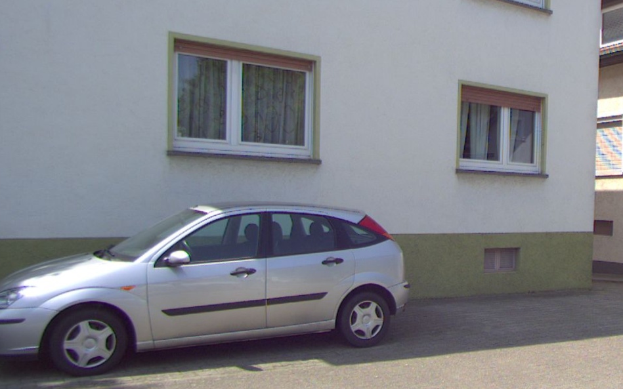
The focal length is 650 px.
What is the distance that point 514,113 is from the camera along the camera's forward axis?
36.6 feet

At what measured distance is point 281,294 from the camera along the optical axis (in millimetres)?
6467

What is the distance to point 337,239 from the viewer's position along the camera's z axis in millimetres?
6950

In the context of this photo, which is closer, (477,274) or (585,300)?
(585,300)

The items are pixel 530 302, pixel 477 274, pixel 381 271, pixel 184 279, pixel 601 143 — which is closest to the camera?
pixel 184 279

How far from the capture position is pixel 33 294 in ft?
19.2

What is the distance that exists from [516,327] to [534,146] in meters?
4.45

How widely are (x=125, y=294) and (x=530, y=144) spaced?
747 cm

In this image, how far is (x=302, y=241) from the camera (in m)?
7.92

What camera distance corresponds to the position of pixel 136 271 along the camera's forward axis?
607cm

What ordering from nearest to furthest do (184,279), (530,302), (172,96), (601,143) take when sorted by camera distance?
1. (184,279)
2. (172,96)
3. (530,302)
4. (601,143)

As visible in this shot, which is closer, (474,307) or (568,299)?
(474,307)

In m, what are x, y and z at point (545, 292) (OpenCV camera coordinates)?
(3.88, 1.56, 10.22)

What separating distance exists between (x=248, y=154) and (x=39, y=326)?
132 inches

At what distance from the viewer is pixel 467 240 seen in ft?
33.3

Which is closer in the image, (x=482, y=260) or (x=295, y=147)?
(x=295, y=147)

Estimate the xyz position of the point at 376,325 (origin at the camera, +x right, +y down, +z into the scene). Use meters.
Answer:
(0.70, 1.36, 6.91)

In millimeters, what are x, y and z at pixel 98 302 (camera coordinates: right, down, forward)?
(-1821, 915, 6084)

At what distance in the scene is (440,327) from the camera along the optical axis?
7.46 metres

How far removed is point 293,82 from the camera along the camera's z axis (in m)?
9.39

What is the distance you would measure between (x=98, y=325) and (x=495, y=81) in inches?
281

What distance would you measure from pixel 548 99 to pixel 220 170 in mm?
5885

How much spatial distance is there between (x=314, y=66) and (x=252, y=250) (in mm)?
3425
